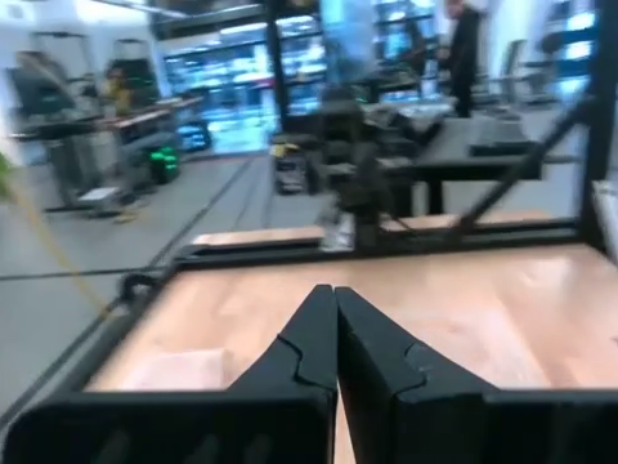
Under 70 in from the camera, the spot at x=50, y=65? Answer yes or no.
No.
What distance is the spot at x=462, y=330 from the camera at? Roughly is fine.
Roughly 21 in.
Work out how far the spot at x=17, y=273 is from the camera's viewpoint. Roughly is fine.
Roughly 117 in.
